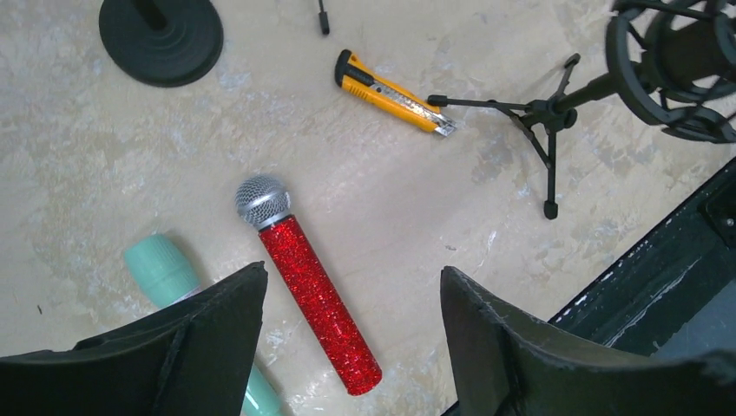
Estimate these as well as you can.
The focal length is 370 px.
hand lateral shift for the green microphone at (164, 276)	Left: 17.4 cm
the sparkly red microphone at (261, 197) lateral position vs fingertips	Left: 9.2 cm
gripper tip distance to the yellow utility knife at (366, 86)	28.7 cm
